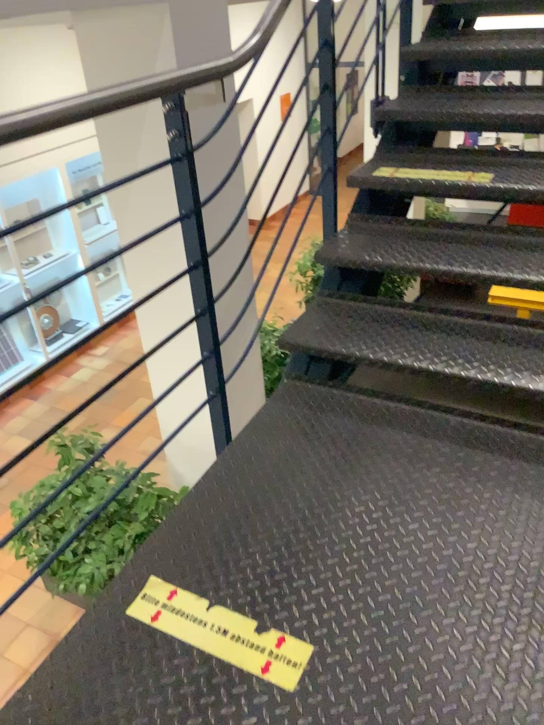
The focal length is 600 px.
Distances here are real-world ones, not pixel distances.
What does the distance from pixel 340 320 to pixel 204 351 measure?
0.56 metres

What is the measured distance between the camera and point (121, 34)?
286 cm

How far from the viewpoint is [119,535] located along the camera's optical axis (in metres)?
3.26

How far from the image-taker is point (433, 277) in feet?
6.39

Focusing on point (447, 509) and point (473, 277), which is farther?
point (473, 277)

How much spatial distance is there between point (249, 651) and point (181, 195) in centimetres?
108

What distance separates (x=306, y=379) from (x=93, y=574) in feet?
6.65

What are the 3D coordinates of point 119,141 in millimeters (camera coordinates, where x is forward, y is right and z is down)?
(3100, -779, -1094)

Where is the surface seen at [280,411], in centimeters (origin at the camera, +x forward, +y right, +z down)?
(190, 3, 18)

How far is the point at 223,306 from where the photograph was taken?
3.27 meters

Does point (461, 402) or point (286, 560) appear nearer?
point (286, 560)

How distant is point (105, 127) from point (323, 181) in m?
1.46

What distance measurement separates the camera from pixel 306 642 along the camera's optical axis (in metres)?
1.21

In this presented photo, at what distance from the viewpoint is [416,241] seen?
82.9 inches

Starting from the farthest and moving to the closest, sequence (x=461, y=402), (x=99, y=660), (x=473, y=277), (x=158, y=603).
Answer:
(x=473, y=277) → (x=461, y=402) → (x=158, y=603) → (x=99, y=660)

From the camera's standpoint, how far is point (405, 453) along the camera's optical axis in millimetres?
1675

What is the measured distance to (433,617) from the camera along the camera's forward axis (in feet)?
4.05

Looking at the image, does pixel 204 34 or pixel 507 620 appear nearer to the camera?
pixel 507 620

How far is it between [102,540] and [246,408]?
3.71 feet

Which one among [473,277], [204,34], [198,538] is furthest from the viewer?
[204,34]

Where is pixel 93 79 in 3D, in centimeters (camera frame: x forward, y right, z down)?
(295, -87, -134)

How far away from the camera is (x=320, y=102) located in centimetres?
207

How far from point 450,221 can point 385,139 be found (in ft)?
1.80
